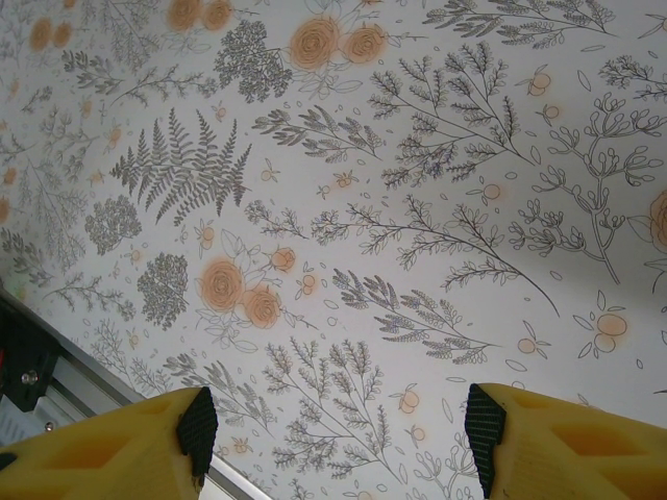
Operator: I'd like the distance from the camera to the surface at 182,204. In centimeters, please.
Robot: Around 33.7 centimeters.
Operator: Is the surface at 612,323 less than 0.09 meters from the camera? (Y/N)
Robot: N
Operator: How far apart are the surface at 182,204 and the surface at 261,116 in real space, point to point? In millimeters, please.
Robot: That's roughly 98 millimeters.
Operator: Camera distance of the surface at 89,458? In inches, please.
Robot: 2.8 inches, roughly.
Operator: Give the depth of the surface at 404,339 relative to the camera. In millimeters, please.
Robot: Approximately 250 millimeters.
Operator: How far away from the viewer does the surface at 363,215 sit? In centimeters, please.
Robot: Estimated at 27.1 centimeters.
